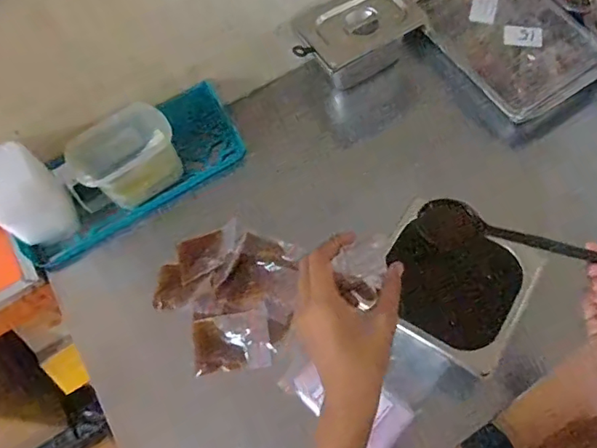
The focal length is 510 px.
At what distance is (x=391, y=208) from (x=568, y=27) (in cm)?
41.4

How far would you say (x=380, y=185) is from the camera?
34.54 inches

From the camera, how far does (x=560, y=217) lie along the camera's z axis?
2.548ft

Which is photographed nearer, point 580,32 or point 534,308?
point 534,308

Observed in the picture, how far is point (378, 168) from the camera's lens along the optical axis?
0.87 meters

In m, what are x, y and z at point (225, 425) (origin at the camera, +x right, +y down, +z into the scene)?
(-0.082, 0.240, 0.633)

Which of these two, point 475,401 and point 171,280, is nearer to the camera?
point 475,401

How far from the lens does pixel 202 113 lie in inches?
30.47

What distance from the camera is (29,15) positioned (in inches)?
23.63

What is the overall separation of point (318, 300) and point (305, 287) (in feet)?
0.06

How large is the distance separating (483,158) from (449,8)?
25.4 cm

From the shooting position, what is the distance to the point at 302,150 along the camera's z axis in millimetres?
854

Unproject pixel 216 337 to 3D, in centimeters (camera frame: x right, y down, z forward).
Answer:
(-9.9, 14.3, 67.0)

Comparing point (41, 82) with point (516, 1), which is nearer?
point (41, 82)

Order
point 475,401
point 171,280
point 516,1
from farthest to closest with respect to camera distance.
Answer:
point 516,1 → point 171,280 → point 475,401

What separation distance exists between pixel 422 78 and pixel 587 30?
27.4cm

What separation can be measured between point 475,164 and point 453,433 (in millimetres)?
424

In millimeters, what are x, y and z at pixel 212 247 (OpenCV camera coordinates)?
(-113, 32, 724)

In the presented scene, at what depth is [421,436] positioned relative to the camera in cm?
63.3

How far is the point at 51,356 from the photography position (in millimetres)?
1156

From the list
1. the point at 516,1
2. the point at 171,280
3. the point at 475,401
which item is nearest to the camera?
the point at 475,401

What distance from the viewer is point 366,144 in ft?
2.82

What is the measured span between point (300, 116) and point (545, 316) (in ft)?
1.57
